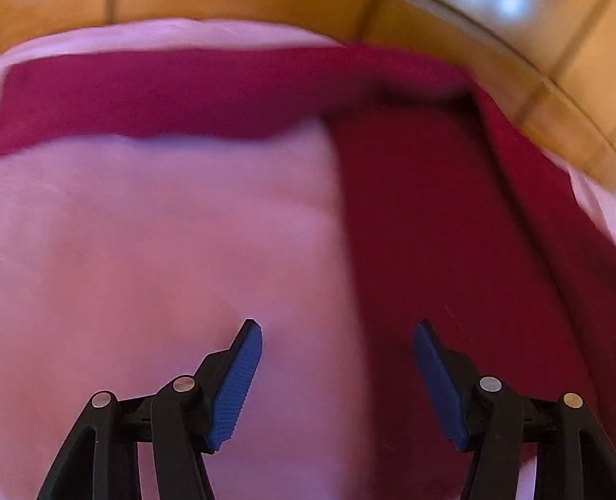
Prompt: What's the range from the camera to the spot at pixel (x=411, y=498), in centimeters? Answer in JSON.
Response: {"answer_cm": 7.6}

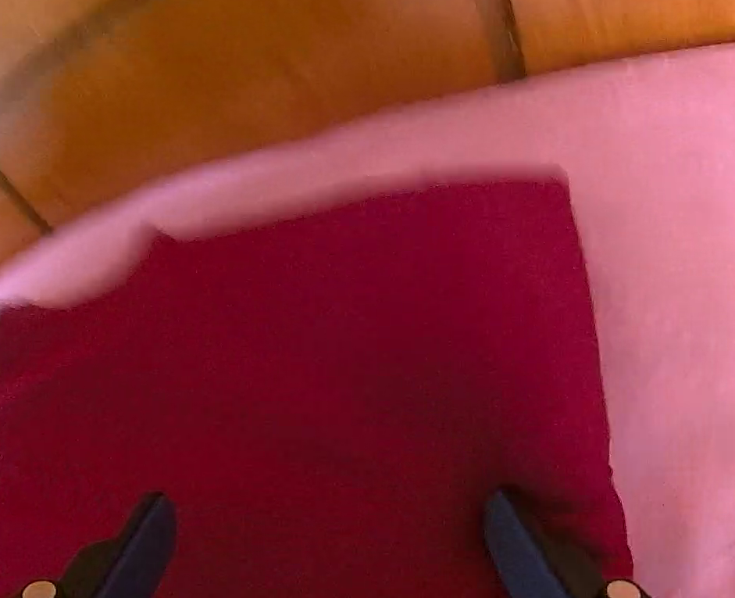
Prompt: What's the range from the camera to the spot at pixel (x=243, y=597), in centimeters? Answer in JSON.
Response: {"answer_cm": 10.7}

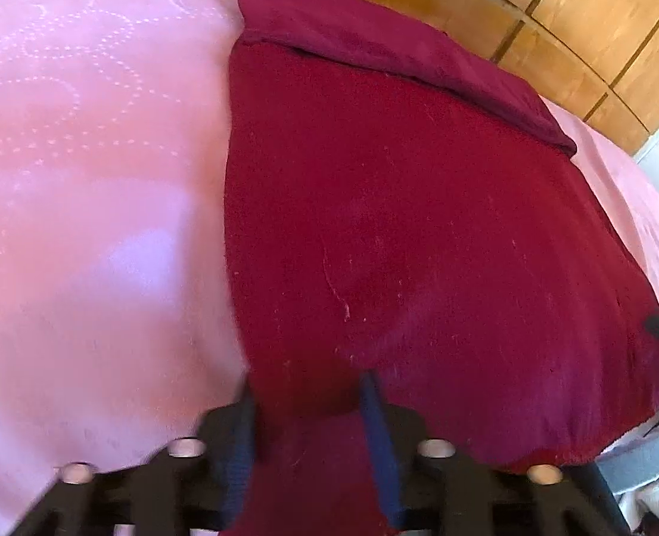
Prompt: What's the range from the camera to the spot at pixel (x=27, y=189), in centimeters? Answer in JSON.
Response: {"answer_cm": 11.5}

